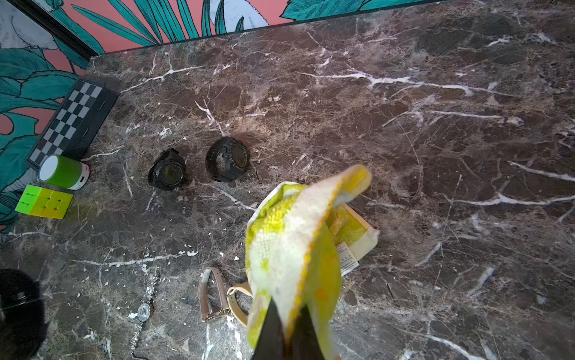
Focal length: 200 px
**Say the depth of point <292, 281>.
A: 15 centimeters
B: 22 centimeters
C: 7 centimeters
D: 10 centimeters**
C

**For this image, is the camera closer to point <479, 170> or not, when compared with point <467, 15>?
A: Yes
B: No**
A

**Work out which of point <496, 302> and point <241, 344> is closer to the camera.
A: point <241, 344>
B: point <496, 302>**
B

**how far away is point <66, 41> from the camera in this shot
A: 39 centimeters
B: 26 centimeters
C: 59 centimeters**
C

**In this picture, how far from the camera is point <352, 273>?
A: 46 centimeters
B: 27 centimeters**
B

